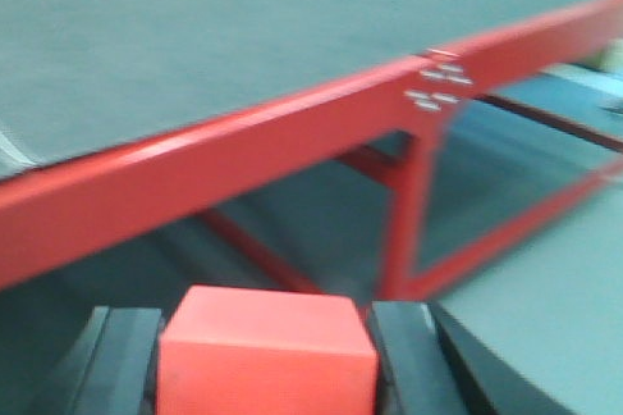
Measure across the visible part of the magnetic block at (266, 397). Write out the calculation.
Actual span: about 3.4 cm
Opposite edges: (157, 393), (374, 401)
Apparent span = sqrt((374 - 157)^2 + (401 - 393)^2) = 217 px
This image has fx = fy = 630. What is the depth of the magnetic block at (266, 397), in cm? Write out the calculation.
Distance = focal length * actual span / apparent span = 630 * 3.4 / 217 = 9.9 cm
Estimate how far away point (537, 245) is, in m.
1.52
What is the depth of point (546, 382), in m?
1.11
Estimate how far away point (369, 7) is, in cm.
117.8
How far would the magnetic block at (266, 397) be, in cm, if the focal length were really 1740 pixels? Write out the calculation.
Distance = focal length * actual span / apparent span = 1740 * 3.4 / 217 = 27.3 cm
